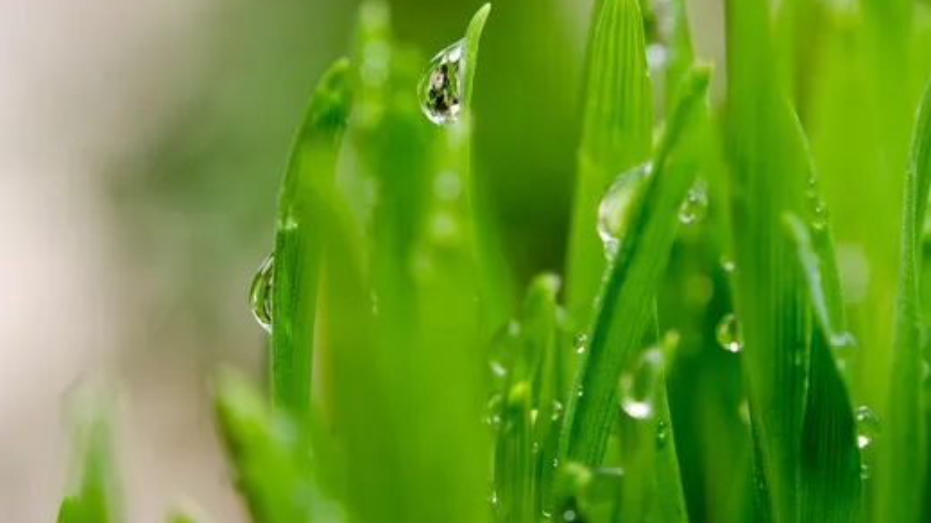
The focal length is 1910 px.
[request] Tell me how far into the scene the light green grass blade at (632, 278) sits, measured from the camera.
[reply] 3.3 inches
